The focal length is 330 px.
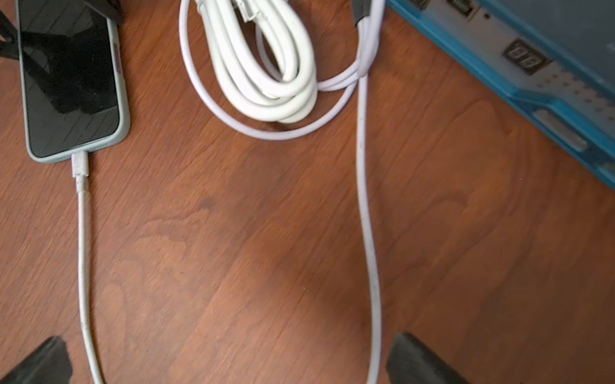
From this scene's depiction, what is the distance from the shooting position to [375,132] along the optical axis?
19.6 centimetres

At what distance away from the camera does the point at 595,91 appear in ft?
0.529

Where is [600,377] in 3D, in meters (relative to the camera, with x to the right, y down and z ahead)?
(0.124, 0.075, 0.182)

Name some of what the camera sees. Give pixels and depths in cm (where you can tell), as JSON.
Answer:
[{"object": "coiled white cord", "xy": [251, 46]}, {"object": "charging cable", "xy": [84, 261]}, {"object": "phone", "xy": [71, 81], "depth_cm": 19.3}, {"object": "desk", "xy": [235, 235], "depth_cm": 18.9}]

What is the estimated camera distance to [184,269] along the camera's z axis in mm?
187

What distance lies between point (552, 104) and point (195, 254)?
7.49 inches

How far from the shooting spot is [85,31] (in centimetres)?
19.7

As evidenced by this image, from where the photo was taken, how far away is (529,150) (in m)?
0.194

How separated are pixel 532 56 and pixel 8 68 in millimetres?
324

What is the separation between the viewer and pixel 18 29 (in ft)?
0.648

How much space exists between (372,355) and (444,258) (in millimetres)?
58

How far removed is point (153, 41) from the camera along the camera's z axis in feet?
0.672

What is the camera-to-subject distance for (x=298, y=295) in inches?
7.31

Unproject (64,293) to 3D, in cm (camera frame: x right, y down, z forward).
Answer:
(-15.2, 6.0, 18.5)

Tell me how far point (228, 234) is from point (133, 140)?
8.6cm
